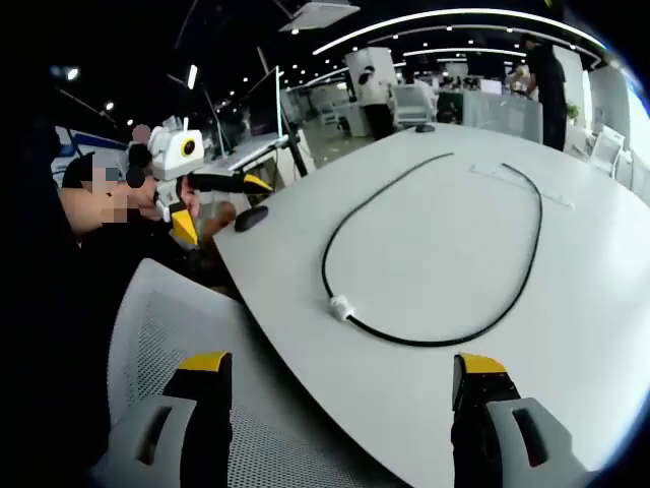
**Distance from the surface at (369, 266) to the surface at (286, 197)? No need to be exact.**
Approximately 364 millimetres.

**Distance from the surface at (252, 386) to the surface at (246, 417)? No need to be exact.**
Approximately 47 millimetres.

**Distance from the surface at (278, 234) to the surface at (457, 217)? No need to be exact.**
Approximately 370 millimetres.

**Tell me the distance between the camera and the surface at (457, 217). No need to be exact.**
Approximately 370 millimetres.

